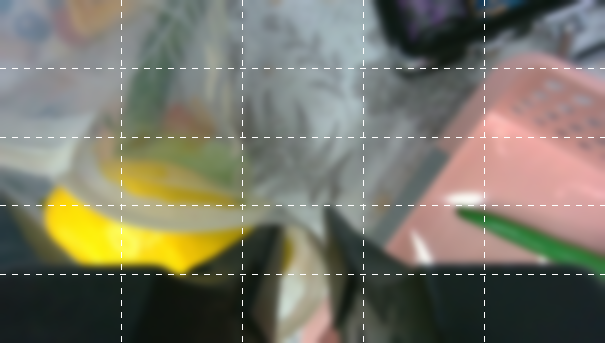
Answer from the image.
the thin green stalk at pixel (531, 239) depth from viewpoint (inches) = 8.1
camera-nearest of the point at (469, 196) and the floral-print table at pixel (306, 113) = point at (469, 196)
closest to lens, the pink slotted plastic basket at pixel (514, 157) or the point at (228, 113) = pink slotted plastic basket at pixel (514, 157)
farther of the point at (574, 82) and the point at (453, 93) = point at (453, 93)
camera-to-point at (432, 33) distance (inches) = 8.3
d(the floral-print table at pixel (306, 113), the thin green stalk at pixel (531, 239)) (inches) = 7.6
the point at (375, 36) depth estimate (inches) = 10.1
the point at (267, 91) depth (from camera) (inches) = 11.2
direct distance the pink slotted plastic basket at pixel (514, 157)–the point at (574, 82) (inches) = 3.4
